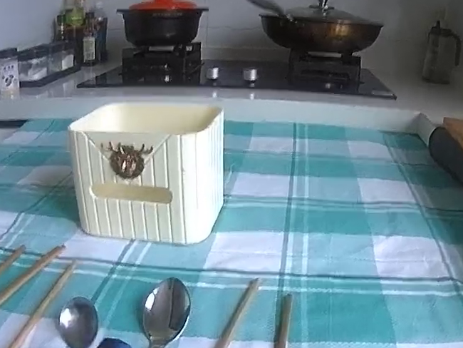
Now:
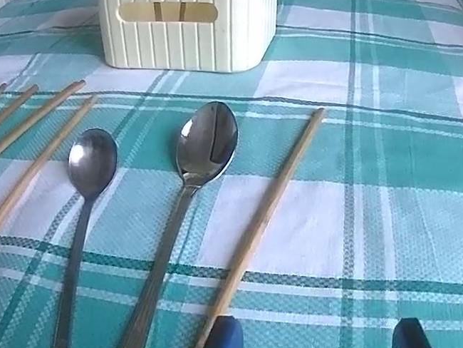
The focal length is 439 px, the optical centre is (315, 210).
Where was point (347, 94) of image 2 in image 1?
[280, 262]
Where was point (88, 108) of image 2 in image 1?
[70, 272]
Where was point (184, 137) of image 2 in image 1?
[149, 309]
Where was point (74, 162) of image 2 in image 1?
[64, 323]
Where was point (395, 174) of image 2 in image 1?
[315, 330]
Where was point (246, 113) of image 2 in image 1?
[197, 283]
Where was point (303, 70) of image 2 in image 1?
[244, 240]
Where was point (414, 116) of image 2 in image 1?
[335, 278]
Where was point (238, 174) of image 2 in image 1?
[191, 336]
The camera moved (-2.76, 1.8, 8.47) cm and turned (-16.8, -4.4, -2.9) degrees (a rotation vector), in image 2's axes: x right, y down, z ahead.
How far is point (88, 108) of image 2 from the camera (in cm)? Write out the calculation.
Same point in image 1: (70, 272)
Lens distortion: too large to triangulate
Depth by eye ≈ 32.0 cm
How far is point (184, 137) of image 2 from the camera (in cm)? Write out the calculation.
Same point in image 1: (149, 309)
Lens distortion: too large to triangulate
Depth by eye ≈ 27.5 cm
